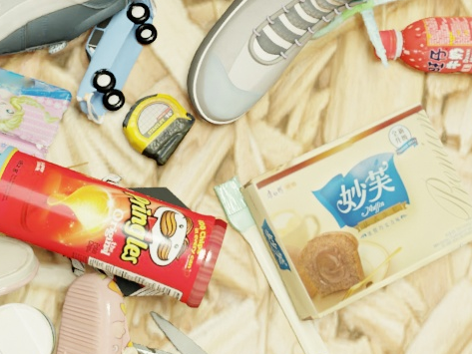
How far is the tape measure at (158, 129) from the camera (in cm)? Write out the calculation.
Edge pixels: (175, 98), (137, 151)
Real size ≈ 6.8 cm
Size in pixels = √((175 − 137)² + (151 − 98)²) = 65 px
Focal length ≈ 920 px
Distance = focal length × real size ÷ size in pixels = 920 × 6.8 ÷ 65 = 96.2 cm
